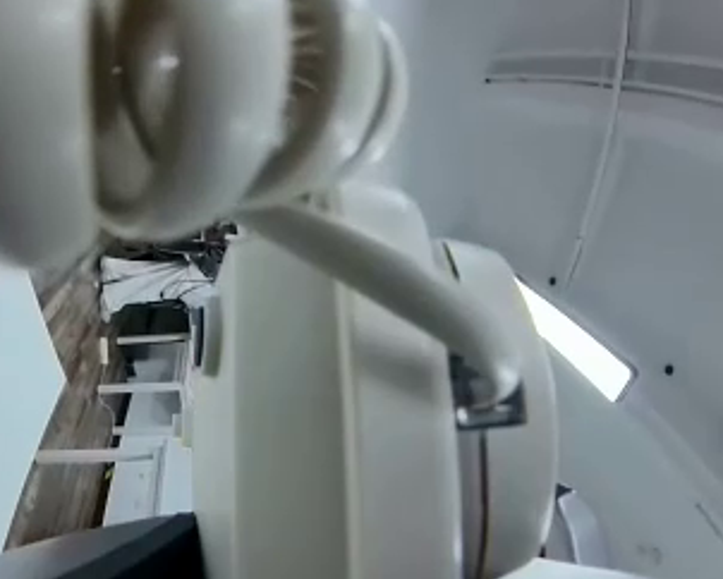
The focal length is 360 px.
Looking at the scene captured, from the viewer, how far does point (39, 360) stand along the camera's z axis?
46.0cm

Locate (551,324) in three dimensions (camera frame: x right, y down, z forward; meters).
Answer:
(1.105, 0.172, 2.080)

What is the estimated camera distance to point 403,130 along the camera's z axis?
10.661ft

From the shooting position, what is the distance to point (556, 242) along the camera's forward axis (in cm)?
281.5

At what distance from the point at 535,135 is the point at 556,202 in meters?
0.615

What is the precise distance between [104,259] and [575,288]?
12.560 ft

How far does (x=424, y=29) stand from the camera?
2906 mm

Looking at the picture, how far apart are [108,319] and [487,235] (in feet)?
11.777

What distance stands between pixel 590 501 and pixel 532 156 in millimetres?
2637

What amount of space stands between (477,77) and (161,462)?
389.9cm

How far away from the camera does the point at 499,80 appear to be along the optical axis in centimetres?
316.0

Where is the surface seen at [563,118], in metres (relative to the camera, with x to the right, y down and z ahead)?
(1.577, -1.321, 2.689)

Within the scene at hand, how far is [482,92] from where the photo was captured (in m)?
3.312

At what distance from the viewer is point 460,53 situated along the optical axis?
3.091 m

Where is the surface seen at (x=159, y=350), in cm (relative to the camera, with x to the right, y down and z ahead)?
(-220.2, 63.3, 350.7)

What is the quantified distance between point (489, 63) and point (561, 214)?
61.29 inches

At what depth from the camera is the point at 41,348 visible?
0.474 meters

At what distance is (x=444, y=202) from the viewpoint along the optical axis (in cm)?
371.6
